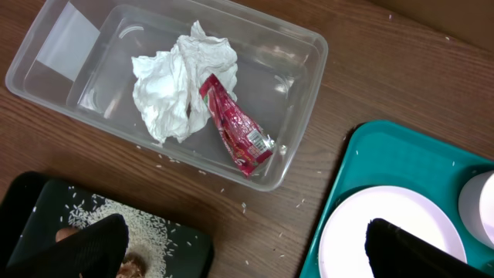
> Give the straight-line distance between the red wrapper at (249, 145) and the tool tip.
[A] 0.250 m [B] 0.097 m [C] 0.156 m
[A] 0.250 m
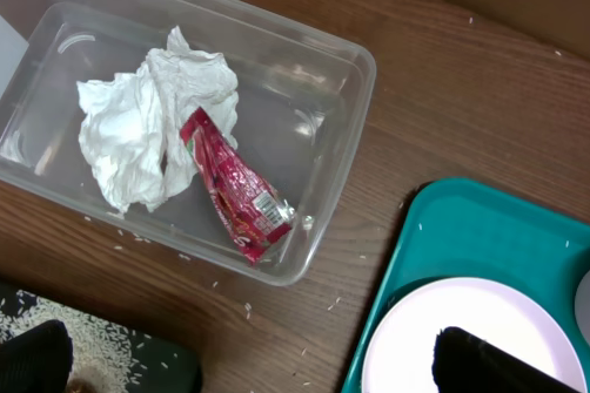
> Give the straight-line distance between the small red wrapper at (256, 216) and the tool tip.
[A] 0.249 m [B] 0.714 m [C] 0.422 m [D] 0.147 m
[A] 0.249 m
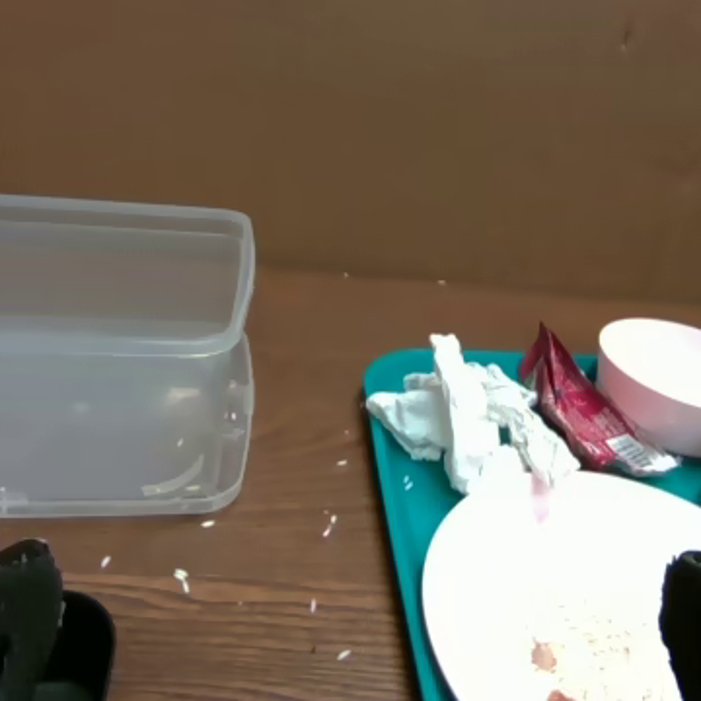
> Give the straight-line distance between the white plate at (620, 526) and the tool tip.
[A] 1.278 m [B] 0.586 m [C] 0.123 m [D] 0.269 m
[D] 0.269 m
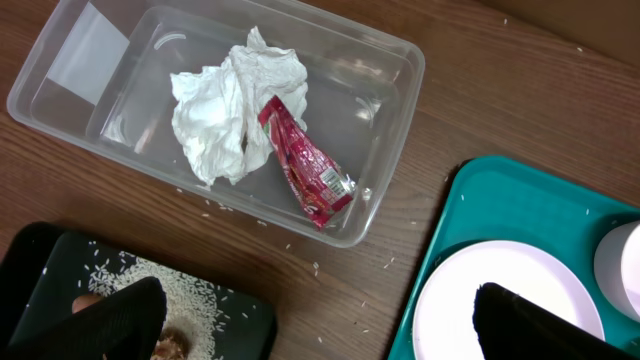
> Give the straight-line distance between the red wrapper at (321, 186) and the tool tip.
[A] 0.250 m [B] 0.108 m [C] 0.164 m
[A] 0.250 m
